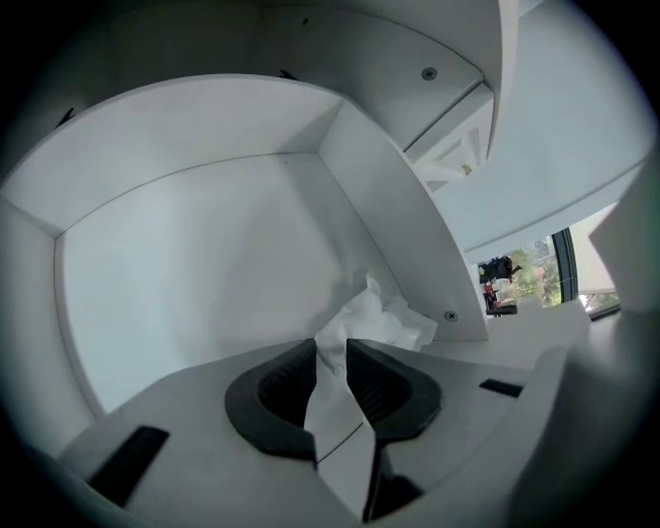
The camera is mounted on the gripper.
In the real scene, the spot at (424, 139) and the spot at (454, 218) are separated by 858 millimetres, point to point.
The spot at (391, 123) sits 128 millimetres from the camera.
In this image, the depth of the spot at (454, 218) is roughly 726 millimetres.
The spot at (424, 139) has a depth from the camera of 120 millimetres.
From the lens, the spot at (409, 132) is about 123 millimetres away.
Out of the spot at (410, 156) and the spot at (188, 221), the one further from the camera is the spot at (410, 156).
The camera sees the spot at (469, 244) at a depth of 713 millimetres.
